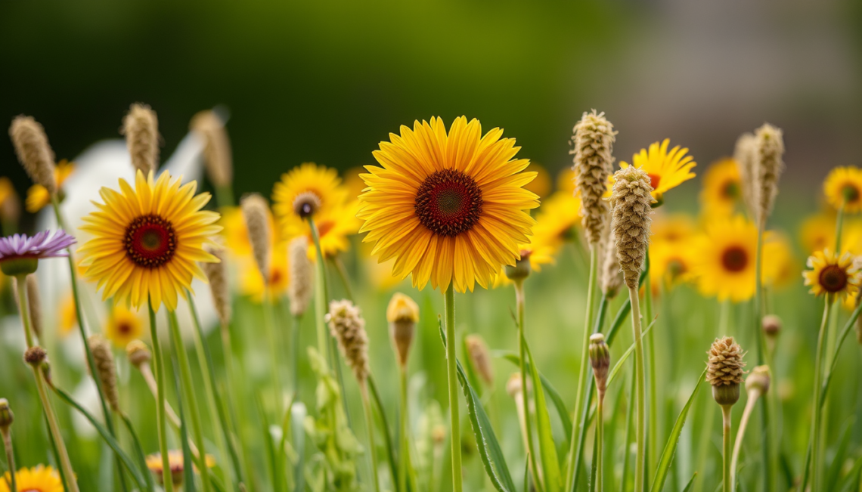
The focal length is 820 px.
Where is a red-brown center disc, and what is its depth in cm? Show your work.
Location: (448, 202)
Opposite edges: (417, 216), (479, 188)
Size in pixels = √((479 - 417)² + (216 - 188)²) = 68 px
Real size ≈ 2.7 cm
Depth = focal length × real size / size in pixels = 820 × 2.7 / 68 = 32.6 cm
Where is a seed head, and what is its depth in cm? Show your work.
Location: (593, 170)
Opposite edges: (593, 109), (593, 246)
Size in pixels = 246 - 109 = 137 px
Real size ≈ 5.6 cm
Depth = focal length × real size / size in pixels = 820 × 5.6 / 137 = 33.5 cm
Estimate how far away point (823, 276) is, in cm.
38.0
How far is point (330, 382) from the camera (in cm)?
40.5
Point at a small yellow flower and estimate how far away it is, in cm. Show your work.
Location: (664, 166)
Opposite edges: (621, 162), (694, 174)
Size in pixels = √((694 - 621)² + (174 - 162)²) = 74 px
Real size ≈ 3.3 cm
Depth = focal length × real size / size in pixels = 820 × 3.3 / 74 = 36.6 cm
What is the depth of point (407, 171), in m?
0.329
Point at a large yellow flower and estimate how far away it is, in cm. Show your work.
Location: (448, 204)
Opposite edges: (364, 192), (533, 220)
Size in pixels = √((533 - 364)² + (220 - 192)²) = 171 px
Real size ≈ 6.8 cm
Depth = focal length × real size / size in pixels = 820 × 6.8 / 171 = 32.6 cm
